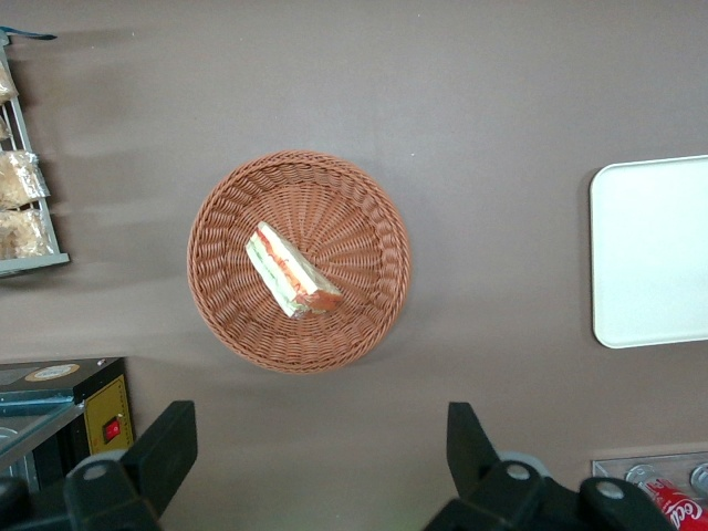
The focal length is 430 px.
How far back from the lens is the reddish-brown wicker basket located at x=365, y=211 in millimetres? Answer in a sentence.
The reddish-brown wicker basket located at x=365, y=211 sits about 588 millimeters away.
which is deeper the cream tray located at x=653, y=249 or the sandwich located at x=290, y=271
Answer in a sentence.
The cream tray is more distant.
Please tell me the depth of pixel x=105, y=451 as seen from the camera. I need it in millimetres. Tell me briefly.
Looks like 571 millimeters.
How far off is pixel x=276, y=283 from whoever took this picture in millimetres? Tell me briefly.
Depth: 521 millimeters.
